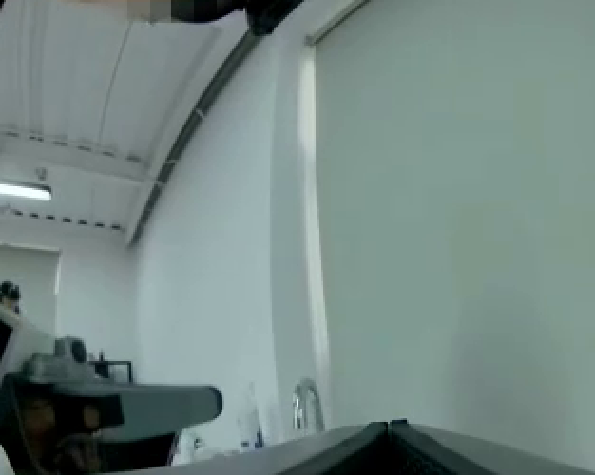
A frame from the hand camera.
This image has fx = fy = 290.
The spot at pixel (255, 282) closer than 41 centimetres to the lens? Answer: no
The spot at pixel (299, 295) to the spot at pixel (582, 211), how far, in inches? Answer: 31.3 inches
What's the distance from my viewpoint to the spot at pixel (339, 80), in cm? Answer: 112.8 centimetres
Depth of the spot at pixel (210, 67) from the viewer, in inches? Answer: 69.5 inches
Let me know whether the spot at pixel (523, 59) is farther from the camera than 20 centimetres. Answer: yes
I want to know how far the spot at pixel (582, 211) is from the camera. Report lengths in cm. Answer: 36.4 centimetres
